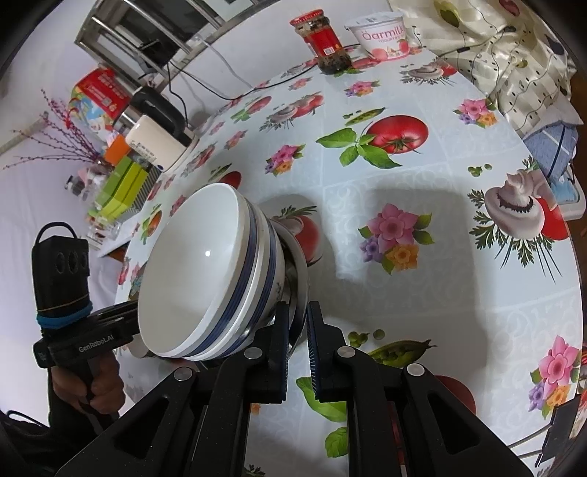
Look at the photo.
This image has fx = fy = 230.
**Question:** Please tell me the depth of the spot at pixel <103, 209> as seen from the camera. (Unit: cm) No need to be exact. Digits only.
**Answer:** 62

**Question:** What's the depth of the spot at pixel <457, 280> in this frame? (Unit: cm) No need to be exact. Digits only.
**Answer:** 12

**Question:** hey which is further back, the spot at pixel <143, 214> or the spot at pixel <339, 387>
**Answer:** spot at pixel <143, 214>

**Question:** Is the separation between the spot at pixel <407, 235> and the camera under 7 centimetres? Reply YES or NO.
**Answer:** NO

